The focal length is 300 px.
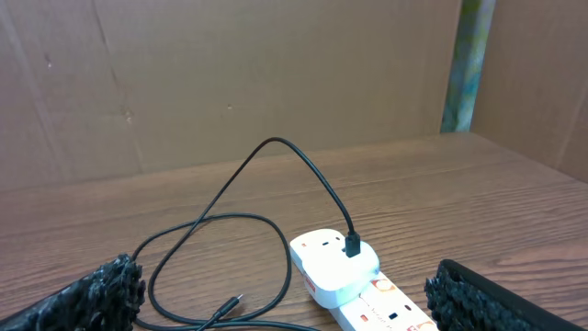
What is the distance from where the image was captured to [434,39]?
60.5cm

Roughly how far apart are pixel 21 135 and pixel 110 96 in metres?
0.179

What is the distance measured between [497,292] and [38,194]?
2.318 feet

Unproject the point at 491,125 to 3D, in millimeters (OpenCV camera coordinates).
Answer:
(429, -83, 635)

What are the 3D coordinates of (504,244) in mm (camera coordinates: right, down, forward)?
(256, 96, 354)

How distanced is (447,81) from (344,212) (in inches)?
21.16

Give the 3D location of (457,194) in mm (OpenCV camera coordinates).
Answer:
(258, 47, 459)

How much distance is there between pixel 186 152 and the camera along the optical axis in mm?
607

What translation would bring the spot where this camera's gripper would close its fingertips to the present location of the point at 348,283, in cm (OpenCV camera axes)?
(5.0, 6.9, 16.5)

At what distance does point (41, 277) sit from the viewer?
0.357 m

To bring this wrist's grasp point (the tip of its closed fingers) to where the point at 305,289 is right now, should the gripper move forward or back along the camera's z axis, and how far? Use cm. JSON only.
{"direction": "forward", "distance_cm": 21.6}

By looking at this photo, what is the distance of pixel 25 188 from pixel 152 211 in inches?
12.28

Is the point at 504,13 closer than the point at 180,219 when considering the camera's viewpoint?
No

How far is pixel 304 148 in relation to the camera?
0.650 metres

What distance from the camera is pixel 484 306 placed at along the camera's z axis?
2.80 inches

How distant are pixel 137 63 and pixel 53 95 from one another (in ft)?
0.520

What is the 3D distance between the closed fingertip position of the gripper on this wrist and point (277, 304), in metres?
0.228

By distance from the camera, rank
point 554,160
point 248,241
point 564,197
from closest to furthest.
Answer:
point 248,241 < point 564,197 < point 554,160

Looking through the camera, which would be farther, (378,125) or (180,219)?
(378,125)

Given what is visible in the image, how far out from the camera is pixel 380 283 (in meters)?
0.279

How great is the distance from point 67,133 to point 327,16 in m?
0.535

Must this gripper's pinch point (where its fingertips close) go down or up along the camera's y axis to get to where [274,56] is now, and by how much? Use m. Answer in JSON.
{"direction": "up", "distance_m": 0.239}

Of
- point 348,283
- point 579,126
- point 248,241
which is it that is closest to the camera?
point 348,283

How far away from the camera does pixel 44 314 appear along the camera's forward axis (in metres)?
0.060

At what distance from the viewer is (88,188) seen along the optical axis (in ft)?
1.817

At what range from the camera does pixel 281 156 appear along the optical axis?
0.632 metres

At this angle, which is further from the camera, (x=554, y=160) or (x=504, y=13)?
(x=504, y=13)
